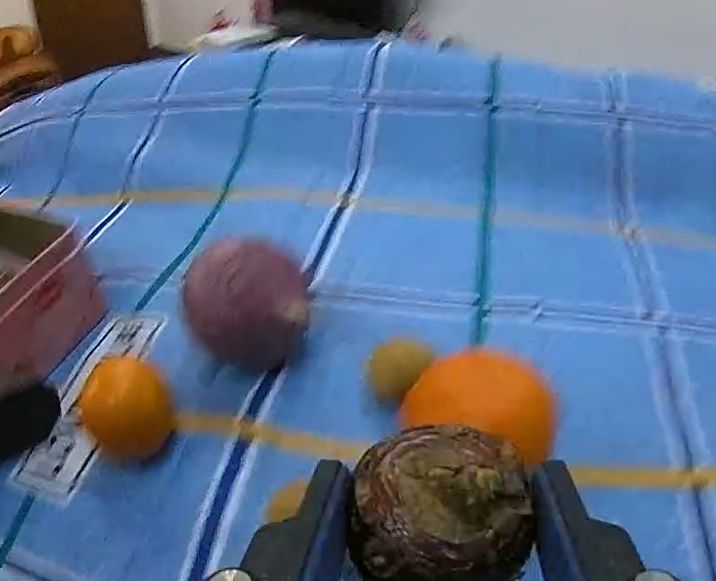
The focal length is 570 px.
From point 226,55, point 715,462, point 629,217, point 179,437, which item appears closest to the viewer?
point 715,462

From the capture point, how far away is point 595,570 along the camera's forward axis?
0.07 m

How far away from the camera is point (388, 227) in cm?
29.2

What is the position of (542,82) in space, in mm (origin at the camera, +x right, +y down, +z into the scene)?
(110, -131, 321)

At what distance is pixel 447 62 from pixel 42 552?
0.34 meters

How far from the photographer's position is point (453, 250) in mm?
272

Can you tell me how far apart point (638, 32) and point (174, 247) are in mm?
1255

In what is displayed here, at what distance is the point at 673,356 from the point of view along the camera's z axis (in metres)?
0.20

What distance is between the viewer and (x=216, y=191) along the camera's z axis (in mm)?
339

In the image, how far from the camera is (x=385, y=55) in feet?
1.17

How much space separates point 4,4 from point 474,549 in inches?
182.34

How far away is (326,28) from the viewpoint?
189.2 centimetres

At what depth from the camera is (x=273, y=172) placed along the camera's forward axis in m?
0.34

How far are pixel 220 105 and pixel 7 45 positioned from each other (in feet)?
12.48

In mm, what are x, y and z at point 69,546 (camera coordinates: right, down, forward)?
(-102, 84, 161)

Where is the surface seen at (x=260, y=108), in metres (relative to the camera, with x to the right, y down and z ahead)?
(-0.068, -0.122, 0.363)

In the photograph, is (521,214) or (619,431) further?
(521,214)

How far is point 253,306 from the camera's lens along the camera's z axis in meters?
0.20

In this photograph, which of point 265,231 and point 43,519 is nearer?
point 43,519

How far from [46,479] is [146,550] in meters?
0.06

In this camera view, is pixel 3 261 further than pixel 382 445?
Yes

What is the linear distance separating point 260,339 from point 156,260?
0.12 m

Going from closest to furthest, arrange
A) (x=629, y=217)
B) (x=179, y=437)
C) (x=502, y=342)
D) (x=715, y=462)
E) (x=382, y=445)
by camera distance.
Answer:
(x=382, y=445)
(x=715, y=462)
(x=179, y=437)
(x=502, y=342)
(x=629, y=217)
